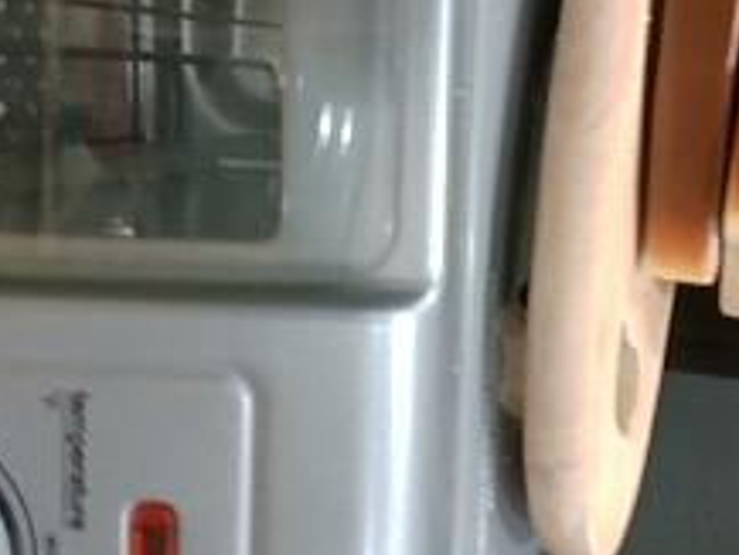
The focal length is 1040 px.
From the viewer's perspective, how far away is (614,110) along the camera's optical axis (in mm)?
161

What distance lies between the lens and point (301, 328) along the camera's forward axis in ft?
0.483

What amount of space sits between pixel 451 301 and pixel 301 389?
0.026 m

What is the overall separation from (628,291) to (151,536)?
0.094m

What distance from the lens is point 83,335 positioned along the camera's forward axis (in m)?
0.152

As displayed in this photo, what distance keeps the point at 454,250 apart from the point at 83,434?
0.060 meters

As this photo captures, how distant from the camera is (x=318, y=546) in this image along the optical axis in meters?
0.152

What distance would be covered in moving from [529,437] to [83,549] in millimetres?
70

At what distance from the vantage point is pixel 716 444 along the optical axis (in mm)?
444

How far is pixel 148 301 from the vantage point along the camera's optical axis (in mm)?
151

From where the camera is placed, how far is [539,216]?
16.3 cm

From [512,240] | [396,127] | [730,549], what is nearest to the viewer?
[396,127]

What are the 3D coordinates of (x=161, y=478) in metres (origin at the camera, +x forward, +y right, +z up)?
(0.153, -0.030, -0.029)

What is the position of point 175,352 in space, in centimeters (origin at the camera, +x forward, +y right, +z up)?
(15.0, -2.7, -1.1)

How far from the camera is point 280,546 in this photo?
15.2 cm

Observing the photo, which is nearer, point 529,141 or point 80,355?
point 80,355

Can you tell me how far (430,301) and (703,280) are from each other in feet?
0.220

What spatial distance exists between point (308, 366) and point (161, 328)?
0.022m

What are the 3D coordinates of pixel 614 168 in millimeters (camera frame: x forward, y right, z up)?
(163, 39, 17)

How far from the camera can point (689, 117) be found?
174 mm

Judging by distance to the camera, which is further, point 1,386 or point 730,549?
point 730,549

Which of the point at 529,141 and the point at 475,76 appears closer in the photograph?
the point at 475,76

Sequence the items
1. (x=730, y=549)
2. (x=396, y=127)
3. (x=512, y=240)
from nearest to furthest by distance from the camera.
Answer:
(x=396, y=127)
(x=512, y=240)
(x=730, y=549)
